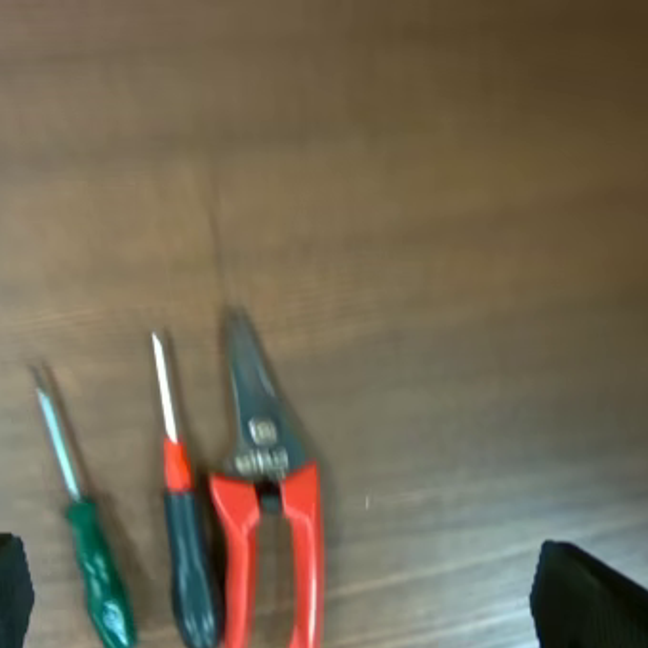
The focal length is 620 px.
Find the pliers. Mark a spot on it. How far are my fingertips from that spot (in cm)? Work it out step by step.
Where the fingertips would meet: at (279, 567), depth ≈ 9.5 cm
Pliers: at (267, 483), depth ≈ 29.2 cm
Forward = object depth − fingertip depth = 29.2 − 9.5 = 19.7 cm
Right of the fingertips ≈ -0.6 cm
Down from the fingertips ≈ 3.2 cm
Distance = √(forward² + right² + down²) = √(19.7² + (-0.6)² + 3.2²) = 20.0 cm
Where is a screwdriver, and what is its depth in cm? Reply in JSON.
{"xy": [109, 610], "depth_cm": 27.2}
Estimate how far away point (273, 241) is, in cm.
30.5
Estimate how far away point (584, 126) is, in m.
0.332
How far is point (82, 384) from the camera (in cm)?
29.0
